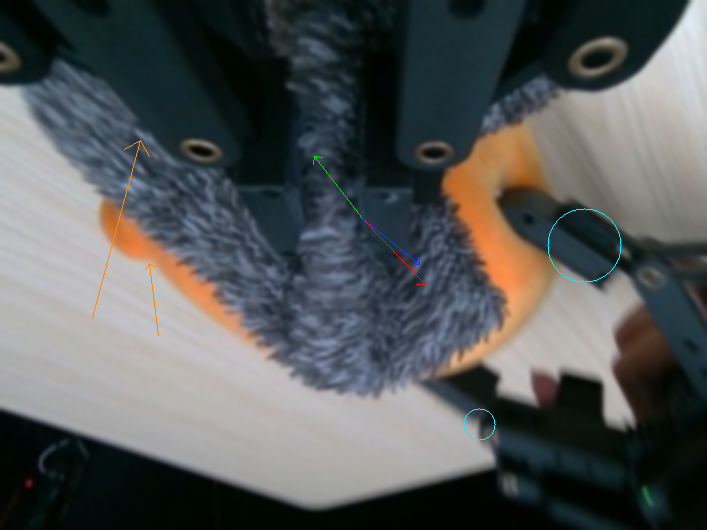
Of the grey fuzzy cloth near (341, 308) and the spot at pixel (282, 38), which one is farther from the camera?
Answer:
the grey fuzzy cloth near (341, 308)
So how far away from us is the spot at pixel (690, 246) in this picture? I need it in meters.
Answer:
0.124 m
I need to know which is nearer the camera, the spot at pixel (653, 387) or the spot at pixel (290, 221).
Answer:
the spot at pixel (290, 221)
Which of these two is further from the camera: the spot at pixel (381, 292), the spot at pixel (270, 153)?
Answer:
the spot at pixel (381, 292)
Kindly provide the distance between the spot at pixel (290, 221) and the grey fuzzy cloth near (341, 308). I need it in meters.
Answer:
0.030 m
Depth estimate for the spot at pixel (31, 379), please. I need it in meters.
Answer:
0.414 m
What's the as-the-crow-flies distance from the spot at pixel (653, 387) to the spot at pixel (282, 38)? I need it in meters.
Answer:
0.174 m
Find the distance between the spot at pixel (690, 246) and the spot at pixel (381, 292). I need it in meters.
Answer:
0.089 m
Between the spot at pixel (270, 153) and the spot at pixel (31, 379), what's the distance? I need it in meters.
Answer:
0.436 m
